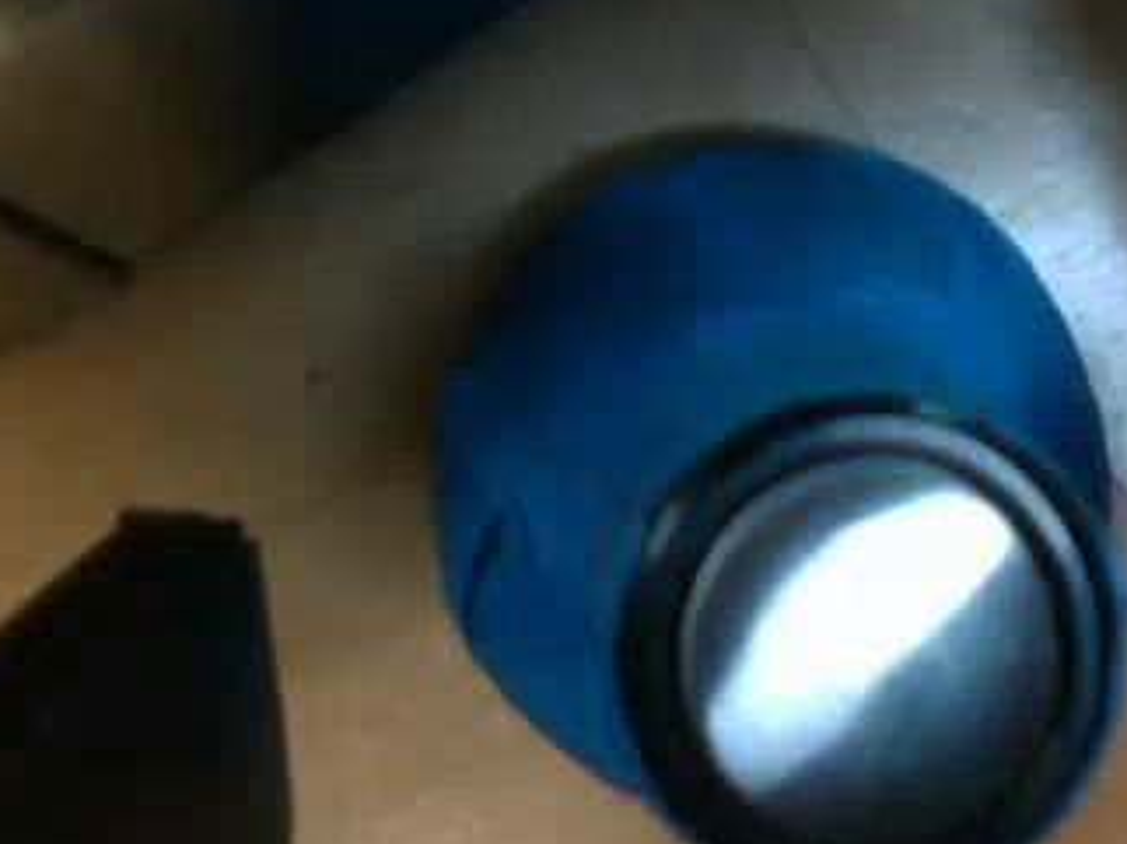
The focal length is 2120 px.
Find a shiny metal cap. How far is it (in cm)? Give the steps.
Pixel: (866, 667)
Opposite edges: (641, 734), (1092, 583)
Size in the image = sqrt((1092 - 641)^2 + (734 - 583)^2) = 476 px
Actual size ≈ 2.2 cm
Depth = focal length * actual size / size in the image = 2120 * 2.2 / 476 = 9.8 cm
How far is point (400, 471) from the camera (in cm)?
16.6
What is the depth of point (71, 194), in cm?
13.1
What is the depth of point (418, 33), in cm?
14.3
